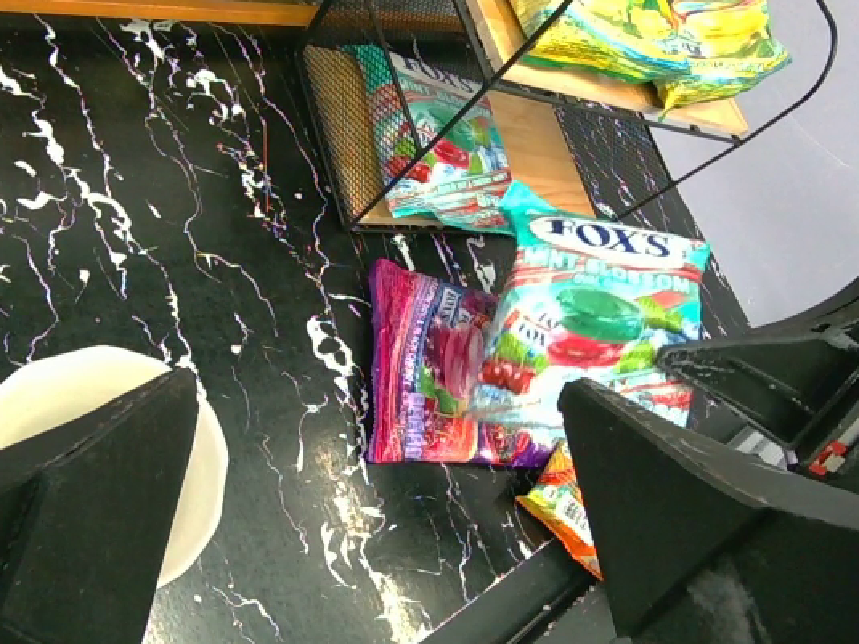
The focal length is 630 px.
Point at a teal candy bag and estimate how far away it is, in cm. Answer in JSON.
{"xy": [601, 293], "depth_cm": 36.1}
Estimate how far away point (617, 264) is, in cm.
36.6
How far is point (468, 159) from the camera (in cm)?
48.6
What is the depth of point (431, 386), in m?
0.405
